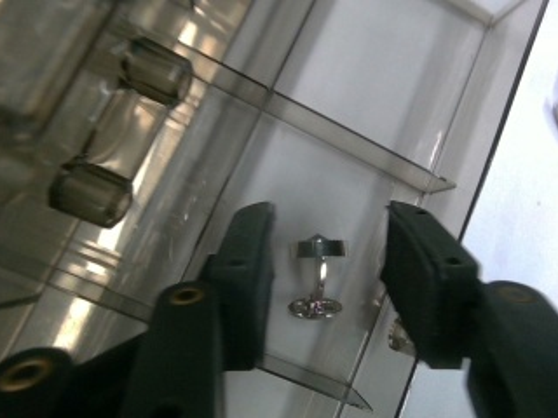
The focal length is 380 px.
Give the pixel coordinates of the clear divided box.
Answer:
[360, 86]

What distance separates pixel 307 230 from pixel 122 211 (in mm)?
68

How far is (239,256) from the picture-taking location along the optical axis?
7.5cm

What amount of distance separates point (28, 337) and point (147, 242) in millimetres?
41

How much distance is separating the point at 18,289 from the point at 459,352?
3.18 inches

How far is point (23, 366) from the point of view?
0.181 feet

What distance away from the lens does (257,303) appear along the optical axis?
0.230ft

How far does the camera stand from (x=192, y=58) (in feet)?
0.404

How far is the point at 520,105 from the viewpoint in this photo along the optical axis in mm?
143

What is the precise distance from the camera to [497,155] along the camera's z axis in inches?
5.51

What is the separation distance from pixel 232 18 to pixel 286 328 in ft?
0.342

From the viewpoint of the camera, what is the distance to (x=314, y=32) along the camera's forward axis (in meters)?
0.132

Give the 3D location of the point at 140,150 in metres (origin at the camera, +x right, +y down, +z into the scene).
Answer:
(-0.025, -0.011, 0.071)

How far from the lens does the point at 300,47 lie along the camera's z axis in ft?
0.430

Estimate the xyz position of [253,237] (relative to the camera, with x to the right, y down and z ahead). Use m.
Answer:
(-0.005, 0.006, 0.083)

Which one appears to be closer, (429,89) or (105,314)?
(105,314)

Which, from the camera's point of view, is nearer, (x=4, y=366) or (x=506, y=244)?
(x=4, y=366)

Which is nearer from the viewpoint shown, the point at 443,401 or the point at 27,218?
the point at 27,218

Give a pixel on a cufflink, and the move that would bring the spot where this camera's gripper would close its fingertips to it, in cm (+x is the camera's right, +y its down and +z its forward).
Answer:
(318, 279), offset (-0.1, 1.5, 0.7)
